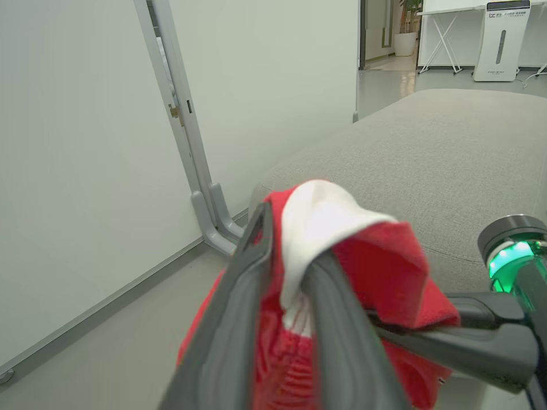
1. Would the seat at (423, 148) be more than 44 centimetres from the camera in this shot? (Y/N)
Y
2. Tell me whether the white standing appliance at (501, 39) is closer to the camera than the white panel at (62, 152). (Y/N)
N
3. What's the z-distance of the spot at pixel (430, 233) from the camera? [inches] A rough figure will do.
Roughly 17 inches from the viewpoint.
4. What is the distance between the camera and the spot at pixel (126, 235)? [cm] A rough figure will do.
Approximately 72 centimetres.
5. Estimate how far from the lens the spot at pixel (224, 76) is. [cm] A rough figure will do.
Maybe 81 centimetres.
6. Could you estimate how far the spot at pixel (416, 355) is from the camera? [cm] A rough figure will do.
That's 12 centimetres.
